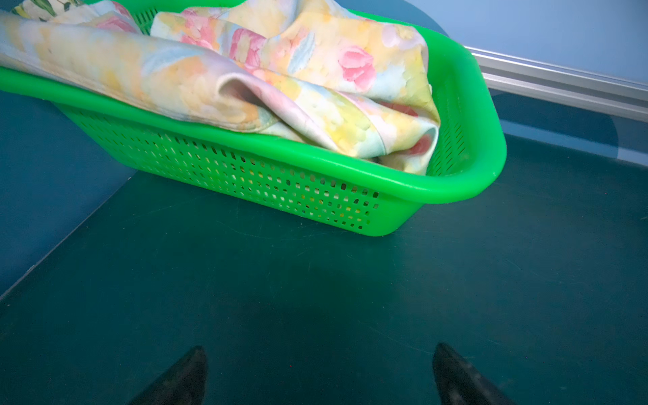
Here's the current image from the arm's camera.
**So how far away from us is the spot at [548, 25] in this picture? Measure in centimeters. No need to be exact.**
About 27 centimeters from the camera.

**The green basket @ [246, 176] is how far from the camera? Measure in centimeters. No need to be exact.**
Looks like 17 centimeters.

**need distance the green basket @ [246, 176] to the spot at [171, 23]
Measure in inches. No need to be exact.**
~7 inches

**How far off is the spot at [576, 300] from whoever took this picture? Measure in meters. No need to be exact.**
0.19 meters, roughly.

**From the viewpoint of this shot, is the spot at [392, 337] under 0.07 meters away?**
No.

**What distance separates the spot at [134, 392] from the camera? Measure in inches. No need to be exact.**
Around 5 inches.

